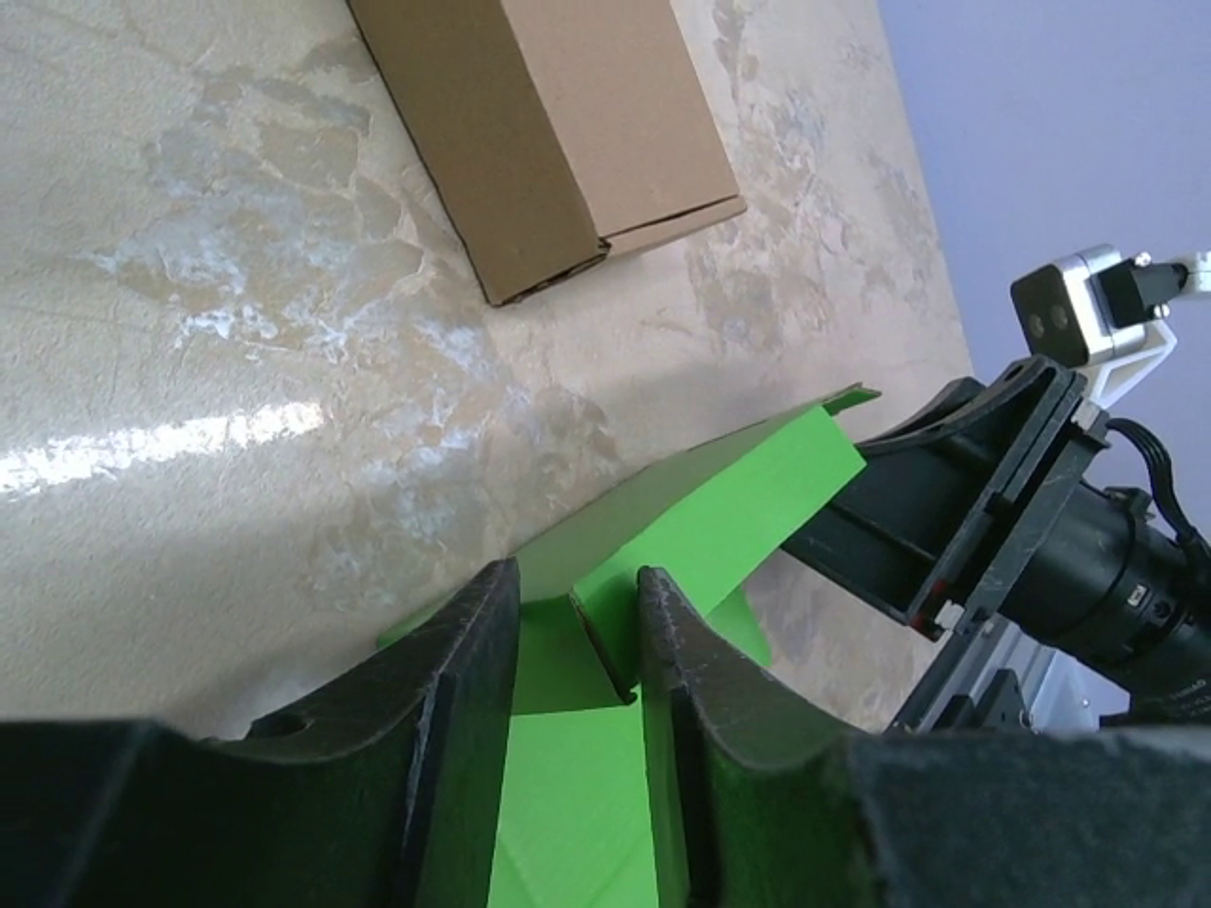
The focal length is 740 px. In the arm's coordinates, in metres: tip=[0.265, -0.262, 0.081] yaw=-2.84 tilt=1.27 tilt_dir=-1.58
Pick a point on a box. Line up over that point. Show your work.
Box: at (557, 118)
Spot straight below the gripper: (576, 581)
Gap right in the image ≈ 0.004 m
Gap up in the image ≈ 0.127 m
Image right, in the arm's axes = (cos(yaw), sin(yaw)) = (cos(-2.84), sin(-2.84)) = (-0.955, -0.297)
Image up, in the arm's axes = (-sin(yaw), cos(yaw)) = (0.297, -0.955)
Move = gap right · image right + gap up · image up = 0.004 · (-0.955, -0.297) + 0.127 · (0.297, -0.955) = (0.034, -0.122) m
Target = tip + move = (0.265, -0.262) + (0.034, -0.122) = (0.299, -0.384) m
Length of the move = √(0.034² + (-0.122)²) = 0.127 m
Lined up before the move (within 0.02 m)? 0.127 ≥ 0.02, so no
